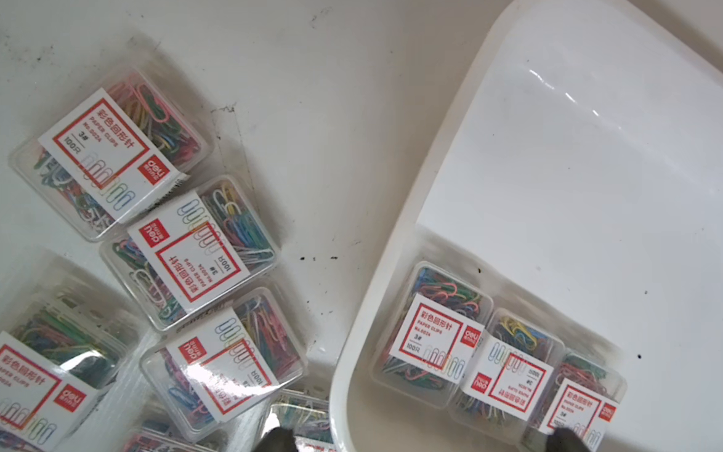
<question>How far away does the spot at (481,255) sit from the point where this was shot? (Unit: m)</question>
<answer>roughly 0.254m</answer>
<question>How far away from the viewer does the spot at (605,326) sit? (Unit: m)</question>
<answer>roughly 0.265m</answer>
<question>how far apart the spot at (164,445) and the spot at (587,147)
(Unit: m)</question>
<answer>roughly 0.295m</answer>
<question>I need to know if the spot at (194,422) is closer than 0.09m to the camera. Return a boolean.</question>
<answer>false</answer>
<question>What is the distance between the spot at (194,422) and the spot at (235,298), measured point to point? (Unit: m)</question>
<answer>roughly 0.062m</answer>
